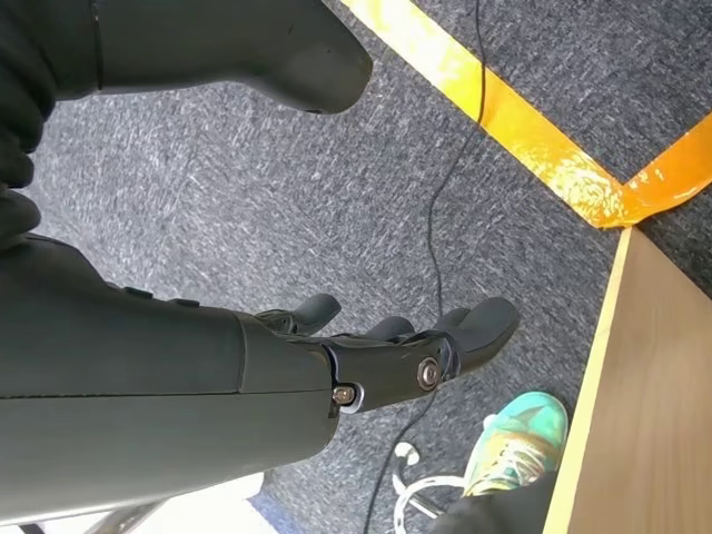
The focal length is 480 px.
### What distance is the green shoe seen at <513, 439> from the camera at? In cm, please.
Estimated at 67.2 cm.

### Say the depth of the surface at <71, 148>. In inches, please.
44.0 in, roughly.

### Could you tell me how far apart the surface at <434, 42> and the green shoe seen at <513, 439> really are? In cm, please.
About 56.1 cm.

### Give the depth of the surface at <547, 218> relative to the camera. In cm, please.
Close to 63.4 cm.

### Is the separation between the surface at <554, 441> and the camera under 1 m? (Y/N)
Y

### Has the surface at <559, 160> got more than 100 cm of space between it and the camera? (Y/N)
N

